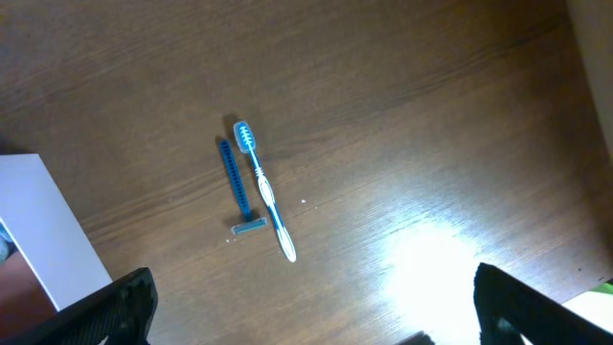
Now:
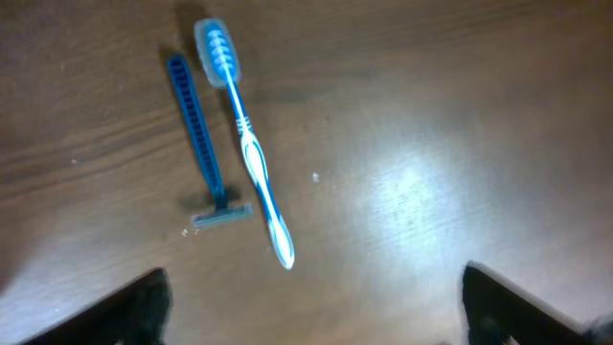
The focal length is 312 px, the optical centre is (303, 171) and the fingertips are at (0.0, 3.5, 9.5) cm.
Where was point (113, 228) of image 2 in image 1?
[187, 239]
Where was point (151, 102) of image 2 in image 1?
[211, 164]
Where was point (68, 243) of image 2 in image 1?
[161, 250]
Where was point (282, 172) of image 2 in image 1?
[282, 200]
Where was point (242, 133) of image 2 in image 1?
[259, 177]
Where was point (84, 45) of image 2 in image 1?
[180, 140]
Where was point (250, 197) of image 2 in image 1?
[265, 214]
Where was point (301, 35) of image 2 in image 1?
[286, 123]
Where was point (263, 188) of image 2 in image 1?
[272, 208]
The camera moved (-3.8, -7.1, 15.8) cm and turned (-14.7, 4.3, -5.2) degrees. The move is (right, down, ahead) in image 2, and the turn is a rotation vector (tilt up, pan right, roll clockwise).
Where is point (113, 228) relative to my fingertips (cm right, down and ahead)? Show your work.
Same point in image 1: (187, 239)
Lens distortion: small
Corrected for the turn = (187, 239) rotated by (14.7, -4.3, 5.2) degrees = (160, 147)
Parallax in y = 147 - 228 = -81 px
Pixels from centre = 147 - 171 = -24 px
Depth = (focal length * move down - pixels from centre * move ahead) / parallax = (312 * (-7.1) - (-24) * 15.8) / (-81) = (-2215.2 - (-379.2)) / (-81) = -1836 / (-81) = 22.7 cm
Right of the camera ~ -14.0 cm
Down from the camera ~ 4.2 cm
Offset = (right, down, depth) - fingertips = (-14.0, 4.2, 22.7) - (0.0, 3.5, 9.5) = (-14.0, 0.7, 13.2) cm
Between the fingers? no
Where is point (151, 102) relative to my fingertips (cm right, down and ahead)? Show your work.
Same point in image 1: (211, 164)
Lens distortion: small
Corrected for the turn = (211, 164) rotated by (14.7, -4.3, 5.2) degrees = (185, 70)
Parallax in x = 185 - 151 = 34 px
Pixels from centre = 185 - 303 = -118 px
Depth = (focal length * move right - pixels from centre * move ahead) / parallax = (312 * (-3.8) - (-118) * 15.8) / 34 = (-1185.6 - (-1864.4)) / 34 = 678.8 / 34 = 20.0 cm
Right of the camera = (x - centre x) * depth / focal length = (151 - 303) * 20.0 / 312 = -9.7 cm
Down from the camera = (y - centre y) * depth / focal length = (102 - 171) * 20.0 / 312 = -4.4 cm
Offset = (right, down, depth) - fingertips = (-9.7, -4.4, 20.0) - (0.0, 3.5, 9.5) = (-9.7, -7.9, 10.5) cm
Between the fingers? no
